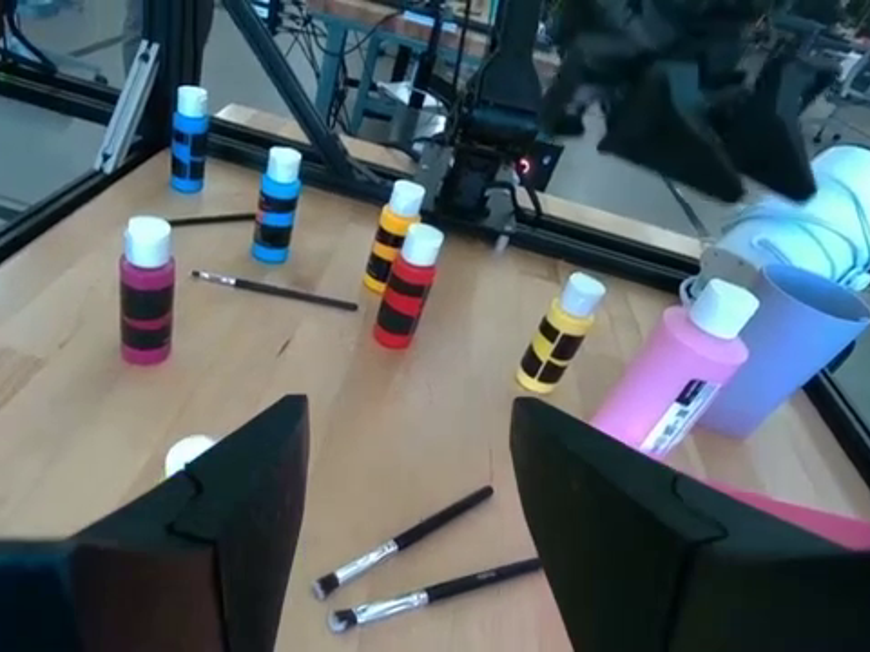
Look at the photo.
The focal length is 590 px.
- the pink black-banded bottle near (149,261) or the yellow bottle near (403,209) closer to end-of-arm tool: the pink black-banded bottle
